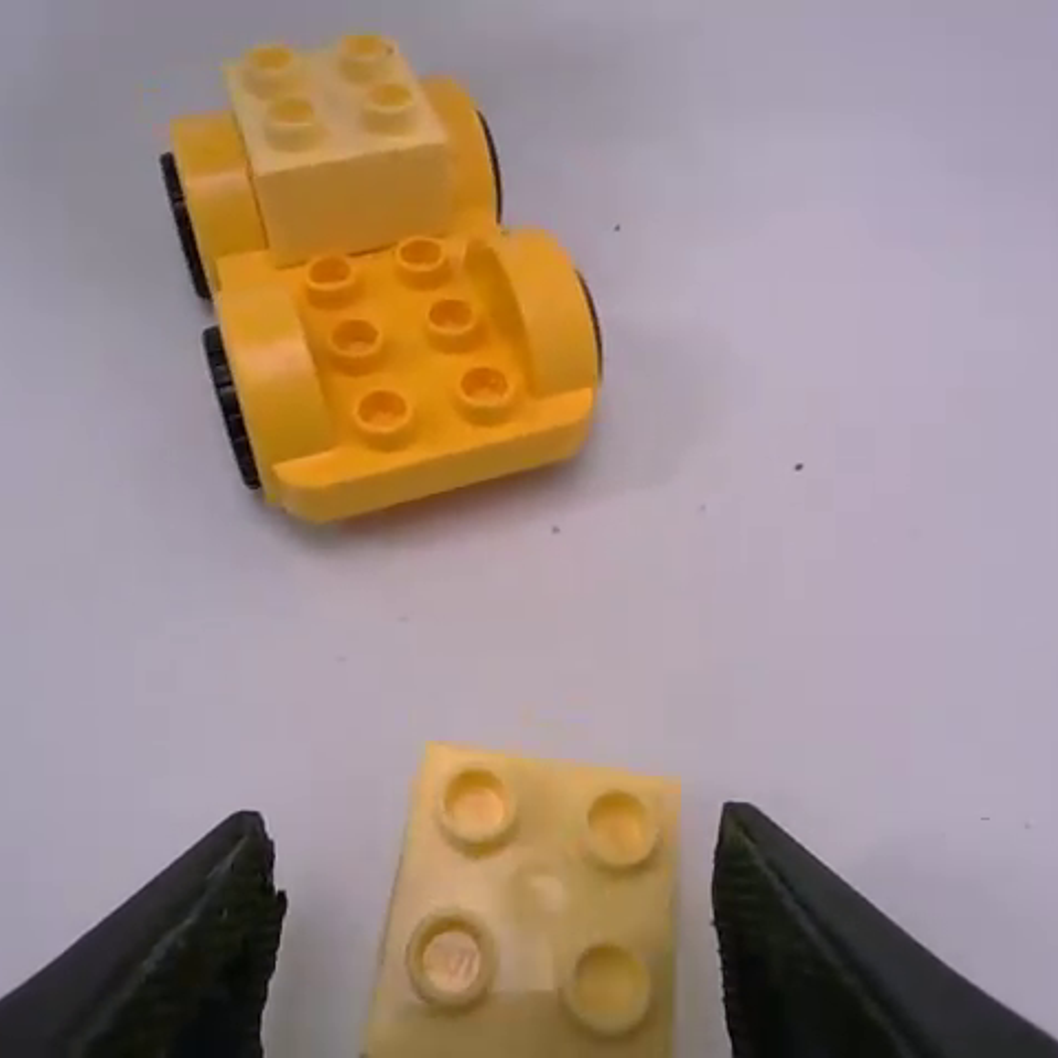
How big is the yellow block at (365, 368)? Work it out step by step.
True span ≈ 5.4 cm
Endpoints: (239, 398), (592, 317)
Apparent span = sqrt((592 - 239)^2 + (398 - 317)^2) = 362 px
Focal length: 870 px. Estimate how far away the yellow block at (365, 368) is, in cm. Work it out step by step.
Depth = focal length * true span / apparent span = 870 * 5.4 / 362 = 13.0 cm
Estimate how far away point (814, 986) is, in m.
0.07
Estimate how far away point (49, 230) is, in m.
0.18
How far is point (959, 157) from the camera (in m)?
0.21
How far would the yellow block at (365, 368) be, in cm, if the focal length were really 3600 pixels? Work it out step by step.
Depth = focal length * true span / apparent span = 3600 * 5.4 / 362 = 53.7 cm
